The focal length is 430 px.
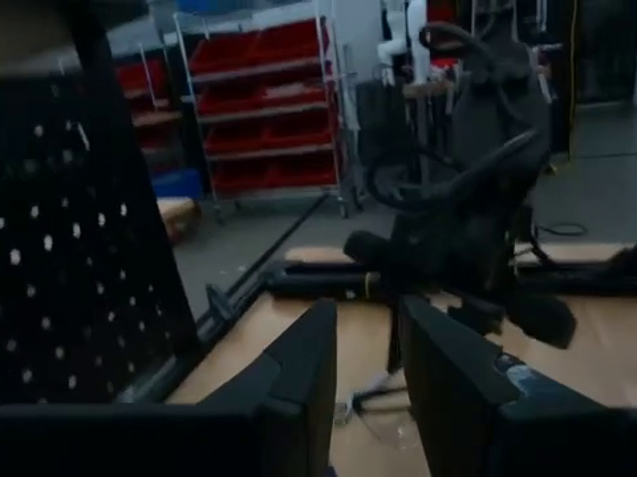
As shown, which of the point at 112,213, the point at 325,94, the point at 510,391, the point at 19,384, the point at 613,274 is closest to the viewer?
the point at 510,391

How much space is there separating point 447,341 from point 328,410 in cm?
2.7

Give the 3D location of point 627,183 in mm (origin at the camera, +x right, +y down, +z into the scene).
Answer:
(2409, -430, 3277)

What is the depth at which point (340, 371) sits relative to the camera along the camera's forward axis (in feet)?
1.630

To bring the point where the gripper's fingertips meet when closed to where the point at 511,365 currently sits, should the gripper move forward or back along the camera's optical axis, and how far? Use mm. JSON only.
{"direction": "back", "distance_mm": 41}

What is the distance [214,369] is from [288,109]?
3071mm

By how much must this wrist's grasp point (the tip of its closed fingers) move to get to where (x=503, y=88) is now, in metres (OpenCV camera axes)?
(0.112, -0.121, 0.176)

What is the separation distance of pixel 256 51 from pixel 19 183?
330.5 cm

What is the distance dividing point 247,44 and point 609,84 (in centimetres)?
433.3

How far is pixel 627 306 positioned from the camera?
535mm

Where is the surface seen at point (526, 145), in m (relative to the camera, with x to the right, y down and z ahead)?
(0.130, -0.059, 0.266)

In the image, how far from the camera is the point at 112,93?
1.500 ft

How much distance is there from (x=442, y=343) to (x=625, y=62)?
6.325 m

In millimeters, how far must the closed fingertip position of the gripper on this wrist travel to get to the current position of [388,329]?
475

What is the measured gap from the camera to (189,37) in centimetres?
357.4

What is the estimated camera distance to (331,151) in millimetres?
3514

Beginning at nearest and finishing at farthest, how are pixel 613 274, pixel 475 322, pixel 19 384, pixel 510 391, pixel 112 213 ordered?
pixel 510 391
pixel 475 322
pixel 19 384
pixel 112 213
pixel 613 274

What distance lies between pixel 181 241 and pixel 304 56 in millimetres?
1725

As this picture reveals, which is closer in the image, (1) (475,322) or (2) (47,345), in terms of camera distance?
(1) (475,322)

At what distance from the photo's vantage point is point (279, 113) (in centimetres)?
340.4

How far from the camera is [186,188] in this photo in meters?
3.443

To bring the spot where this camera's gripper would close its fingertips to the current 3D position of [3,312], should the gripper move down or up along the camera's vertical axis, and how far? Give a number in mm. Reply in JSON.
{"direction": "down", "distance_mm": 39}

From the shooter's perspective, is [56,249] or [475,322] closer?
[475,322]

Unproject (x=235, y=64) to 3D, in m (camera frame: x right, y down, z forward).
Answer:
(-0.651, -1.370, 3.382)

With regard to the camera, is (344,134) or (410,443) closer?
(410,443)

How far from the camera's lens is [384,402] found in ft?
1.446

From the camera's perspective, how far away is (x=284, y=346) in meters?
0.076
